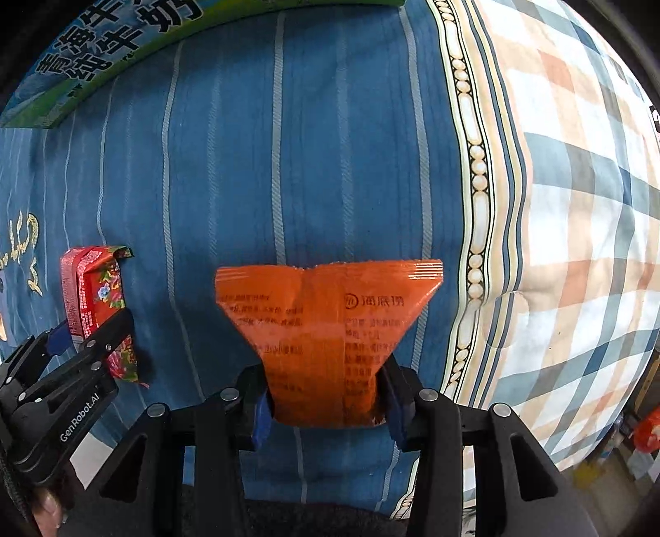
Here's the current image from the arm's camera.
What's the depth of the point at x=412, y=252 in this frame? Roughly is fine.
Roughly 0.13 meters.
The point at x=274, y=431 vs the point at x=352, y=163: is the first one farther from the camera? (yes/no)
Yes.
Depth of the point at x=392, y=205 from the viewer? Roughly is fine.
Roughly 0.12 meters.
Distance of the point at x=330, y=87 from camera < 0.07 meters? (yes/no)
No.
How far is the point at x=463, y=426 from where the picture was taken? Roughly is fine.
Roughly 0.07 meters.
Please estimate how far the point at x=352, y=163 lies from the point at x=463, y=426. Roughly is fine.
Roughly 0.12 meters.
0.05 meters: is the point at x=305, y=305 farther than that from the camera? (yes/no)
Yes.
